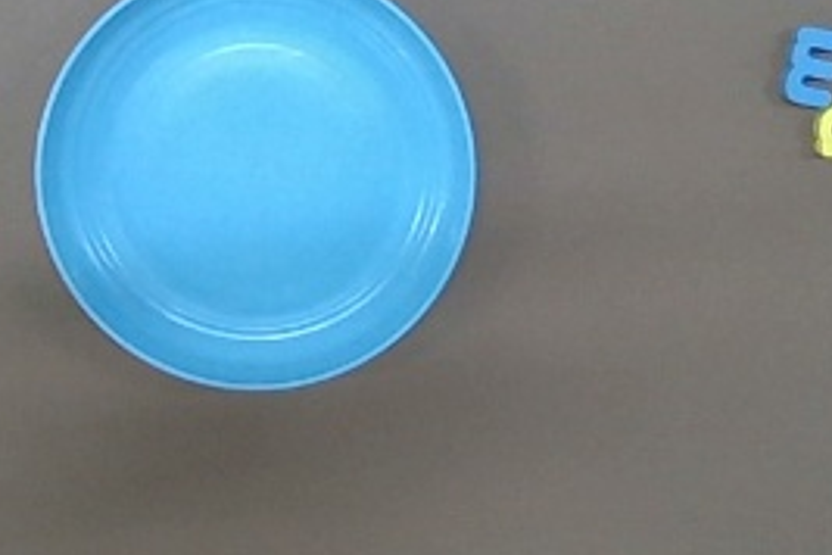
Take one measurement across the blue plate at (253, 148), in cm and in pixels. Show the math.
Actual size ≈ 19.7 cm
Opposite edges: (35, 173), (475, 173)
Size in pixels = 475 − 35 = 440 px
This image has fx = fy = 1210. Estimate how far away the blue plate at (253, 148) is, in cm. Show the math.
Distance = focal length × actual size / size in pixels = 1210 × 19.7 / 440 = 54.2 cm
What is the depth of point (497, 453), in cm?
59.0
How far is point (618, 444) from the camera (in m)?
0.592
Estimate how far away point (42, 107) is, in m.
0.559
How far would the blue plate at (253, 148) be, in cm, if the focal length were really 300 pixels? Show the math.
Distance = focal length × actual size / size in pixels = 300 × 19.7 / 440 = 13.4 cm
